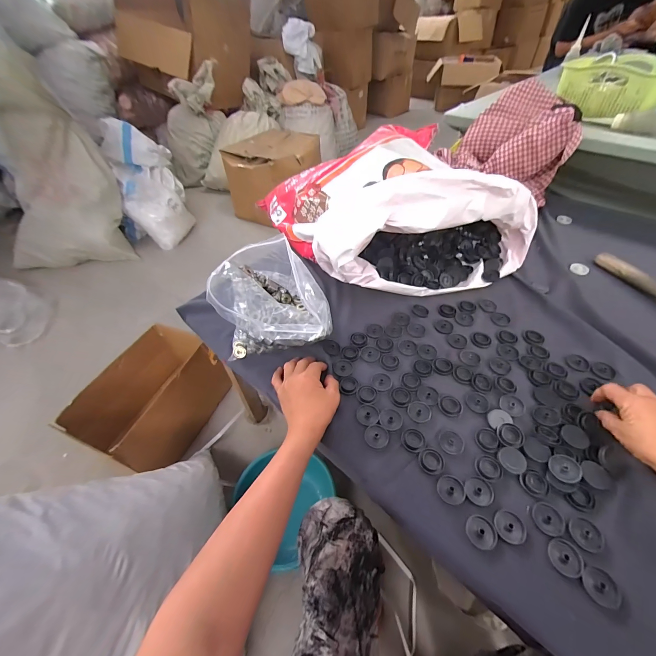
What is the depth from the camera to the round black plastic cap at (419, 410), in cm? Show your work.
Edge pixels: (407, 412), (431, 412)
Actual size across the view ≈ 3.7 cm
Size in pixels = 431 − 407 = 24 px
Focal length ≈ 300 px
Distance from the camera = focal length × actual size / size in pixels = 300 × 3.7 / 24 = 46.2 cm
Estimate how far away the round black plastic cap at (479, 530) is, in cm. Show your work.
Edge pixels: (480, 516), (481, 550)
Actual size across the view ≈ 4.0 cm
Size in pixels = √((481 − 480)² + (550 − 516)²) = 34 px
Distance from the camera = focal length × actual size / size in pixels = 300 × 4.0 / 34 = 35.3 cm
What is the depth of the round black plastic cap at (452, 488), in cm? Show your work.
Edge pixels: (451, 476), (451, 505)
Actual size across the view ≈ 3.7 cm
Size in pixels = 505 − 476 = 29 px
Distance from the camera = focal length × actual size / size in pixels = 300 × 3.7 / 29 = 38.3 cm
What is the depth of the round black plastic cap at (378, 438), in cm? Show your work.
Edge pixels: (364, 437), (389, 437)
Actual size across the view ≈ 3.6 cm
Size in pixels = 389 − 364 = 25 px
Distance from the camera = focal length × actual size / size in pixels = 300 × 3.6 / 25 = 43.2 cm
